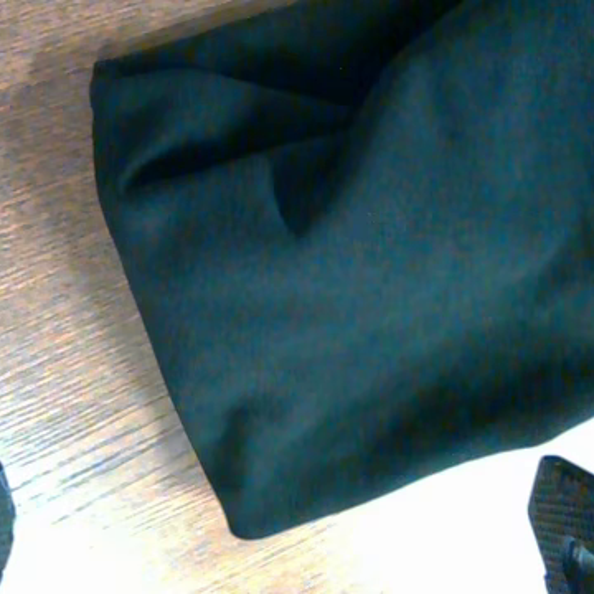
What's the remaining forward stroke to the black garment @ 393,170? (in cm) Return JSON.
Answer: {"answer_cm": 8.8}
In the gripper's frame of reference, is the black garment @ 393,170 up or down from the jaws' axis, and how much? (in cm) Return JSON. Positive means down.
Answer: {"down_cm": -3.6}
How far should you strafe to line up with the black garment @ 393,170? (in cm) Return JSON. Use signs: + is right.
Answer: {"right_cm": 3.5}
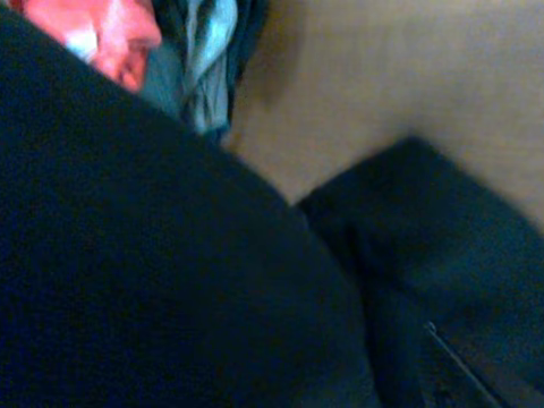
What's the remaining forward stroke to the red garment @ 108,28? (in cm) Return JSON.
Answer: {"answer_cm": 22.3}
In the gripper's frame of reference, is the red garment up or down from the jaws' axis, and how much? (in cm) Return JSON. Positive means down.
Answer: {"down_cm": -7.6}
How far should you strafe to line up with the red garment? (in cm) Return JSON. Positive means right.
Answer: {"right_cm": -15.5}
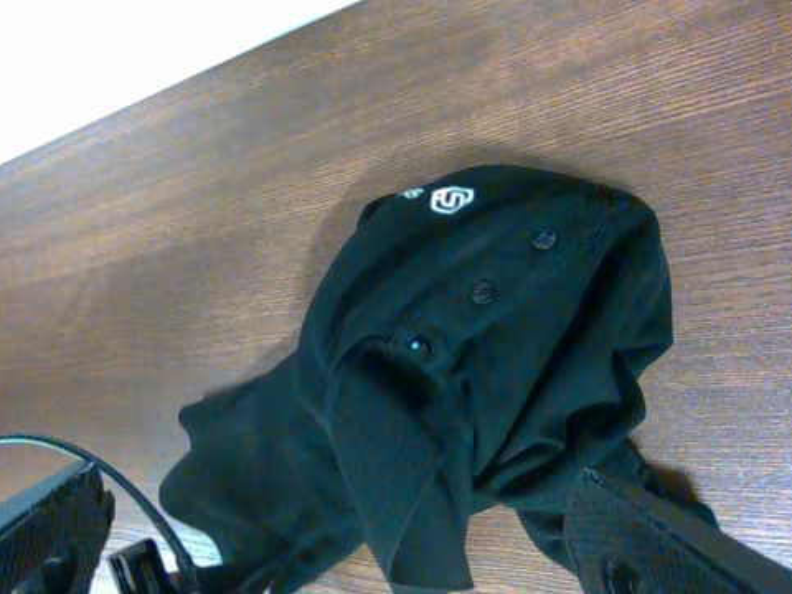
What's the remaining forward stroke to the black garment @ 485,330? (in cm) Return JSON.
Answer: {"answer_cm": 15.8}
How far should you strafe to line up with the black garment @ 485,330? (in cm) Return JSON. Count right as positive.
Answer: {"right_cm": 7.1}
